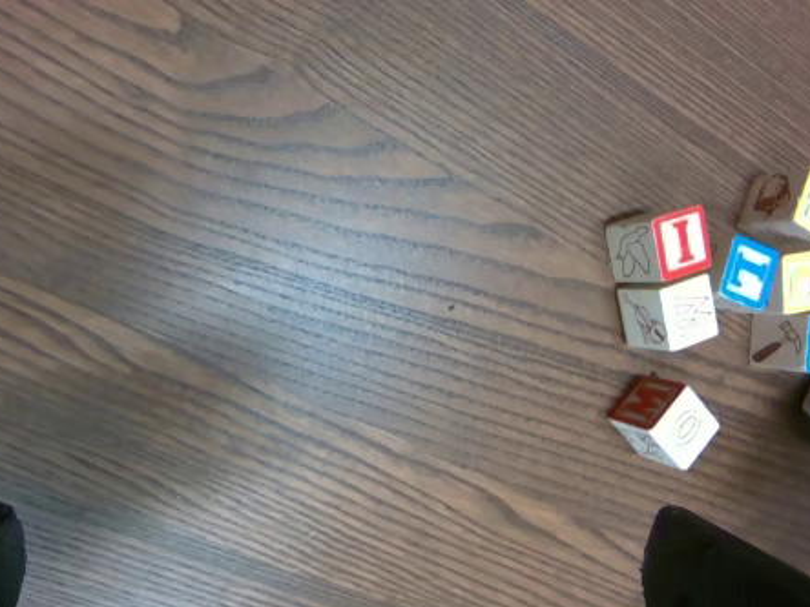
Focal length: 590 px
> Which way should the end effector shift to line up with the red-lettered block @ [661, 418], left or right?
right
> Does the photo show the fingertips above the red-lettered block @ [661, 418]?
nope
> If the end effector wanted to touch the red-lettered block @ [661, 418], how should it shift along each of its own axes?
right 15.7 cm, down 8.5 cm, forward 15.8 cm
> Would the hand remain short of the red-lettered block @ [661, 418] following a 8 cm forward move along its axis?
yep
